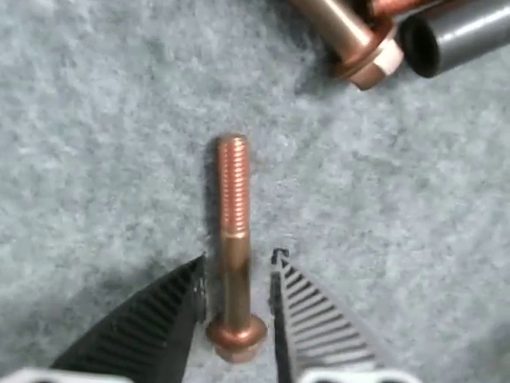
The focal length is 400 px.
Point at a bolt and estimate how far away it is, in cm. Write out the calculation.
Location: (233, 213)
Edge pixels: (236, 134), (236, 349)
Apparent span = 349 - 134 = 215 px
Real span ≈ 7.0 cm
Depth = focal length * real span / apparent span = 400 * 7.0 / 215 = 13.0 cm
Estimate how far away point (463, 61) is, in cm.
10.5
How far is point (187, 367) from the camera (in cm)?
15.7
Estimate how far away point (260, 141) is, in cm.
12.2
